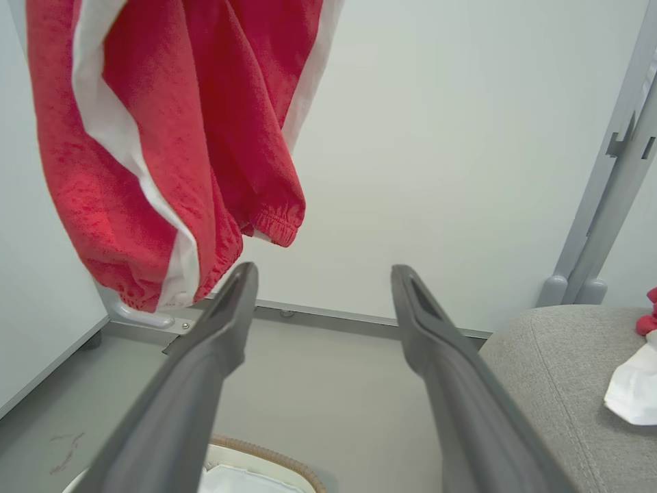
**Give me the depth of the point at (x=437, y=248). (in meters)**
0.672 meters

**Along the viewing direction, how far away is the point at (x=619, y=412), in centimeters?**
25.8 centimeters

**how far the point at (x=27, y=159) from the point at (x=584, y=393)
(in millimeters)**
818 millimeters

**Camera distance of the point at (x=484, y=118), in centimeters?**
55.5 centimeters

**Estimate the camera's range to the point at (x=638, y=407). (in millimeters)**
262 millimeters

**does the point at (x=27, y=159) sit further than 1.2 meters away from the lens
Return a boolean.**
False

